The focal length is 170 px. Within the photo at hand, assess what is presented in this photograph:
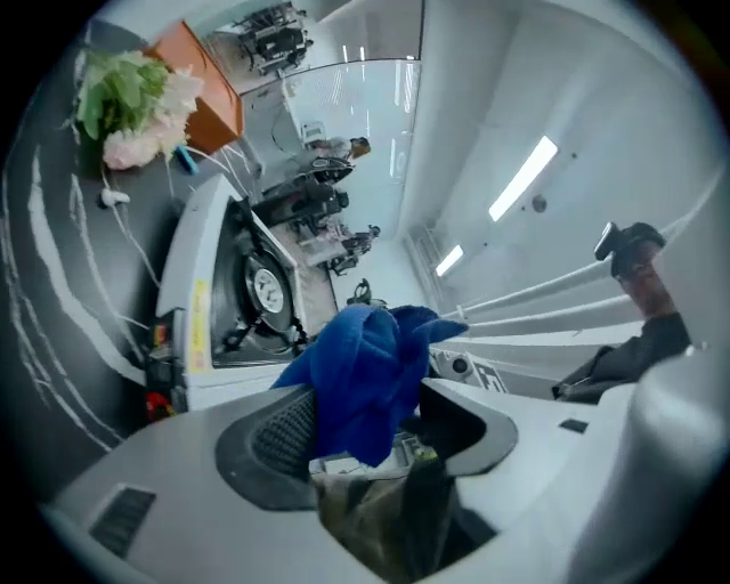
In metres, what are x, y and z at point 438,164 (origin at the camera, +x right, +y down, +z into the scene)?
(1.308, -2.469, 2.688)

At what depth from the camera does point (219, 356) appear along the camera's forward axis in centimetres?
11.7

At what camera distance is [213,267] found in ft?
0.447

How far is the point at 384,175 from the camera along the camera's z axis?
2.904 meters

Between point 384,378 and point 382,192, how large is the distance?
153.48 inches

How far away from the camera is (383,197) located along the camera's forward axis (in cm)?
345.1

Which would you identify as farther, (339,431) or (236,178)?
(236,178)

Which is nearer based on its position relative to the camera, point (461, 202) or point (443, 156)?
point (443, 156)

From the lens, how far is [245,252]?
0.198 meters

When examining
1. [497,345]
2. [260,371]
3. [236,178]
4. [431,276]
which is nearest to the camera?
[260,371]

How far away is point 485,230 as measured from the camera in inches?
103.75

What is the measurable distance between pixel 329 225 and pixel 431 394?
371.0cm

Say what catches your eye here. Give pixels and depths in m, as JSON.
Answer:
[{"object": "cloth", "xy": [366, 366], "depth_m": 0.087}, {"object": "stove", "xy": [257, 285], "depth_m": 0.207}]

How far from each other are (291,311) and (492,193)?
331.6 centimetres

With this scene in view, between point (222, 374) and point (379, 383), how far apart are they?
135mm

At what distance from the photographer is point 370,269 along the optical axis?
4.596 metres

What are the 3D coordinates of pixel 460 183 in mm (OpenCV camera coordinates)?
(1811, -2237, 2861)

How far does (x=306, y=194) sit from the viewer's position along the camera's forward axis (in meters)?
0.345
